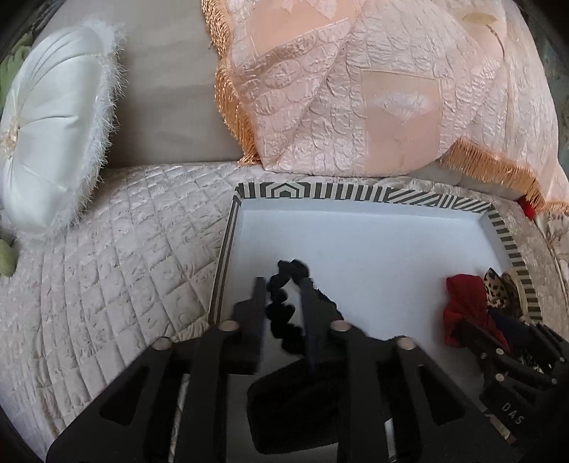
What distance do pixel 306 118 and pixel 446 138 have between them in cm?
18.6

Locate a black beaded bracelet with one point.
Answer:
[280,310]

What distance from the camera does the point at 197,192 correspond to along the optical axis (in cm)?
25.5

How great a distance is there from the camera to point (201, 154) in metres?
0.317

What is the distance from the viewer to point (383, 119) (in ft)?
0.716

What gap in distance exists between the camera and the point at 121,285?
17.0cm

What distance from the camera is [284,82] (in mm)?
202

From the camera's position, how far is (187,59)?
209 mm

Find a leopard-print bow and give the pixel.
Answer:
(498, 289)

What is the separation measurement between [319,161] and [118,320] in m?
0.287

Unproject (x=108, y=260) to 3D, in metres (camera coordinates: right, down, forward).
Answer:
(-0.192, 0.030, 0.186)

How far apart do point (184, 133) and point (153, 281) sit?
235 mm

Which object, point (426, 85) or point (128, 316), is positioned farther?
point (426, 85)

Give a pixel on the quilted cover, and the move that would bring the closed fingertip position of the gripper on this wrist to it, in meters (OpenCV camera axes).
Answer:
(106,267), offset (-0.190, 0.002, 0.050)

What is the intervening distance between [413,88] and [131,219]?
14.84 inches

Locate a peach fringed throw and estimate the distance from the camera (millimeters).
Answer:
(355,89), 209 millimeters

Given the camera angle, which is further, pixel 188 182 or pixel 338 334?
pixel 188 182

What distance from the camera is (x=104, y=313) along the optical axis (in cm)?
14.9

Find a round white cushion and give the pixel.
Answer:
[53,124]

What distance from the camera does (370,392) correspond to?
47mm

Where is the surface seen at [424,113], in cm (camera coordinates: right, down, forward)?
(17.2, -14.4, 19.4)

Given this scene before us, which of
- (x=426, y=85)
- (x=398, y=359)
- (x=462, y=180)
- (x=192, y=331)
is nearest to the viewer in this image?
(x=398, y=359)

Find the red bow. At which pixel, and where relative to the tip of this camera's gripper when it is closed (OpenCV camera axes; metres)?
[462, 303], offset (0.154, 0.024, 0.002)
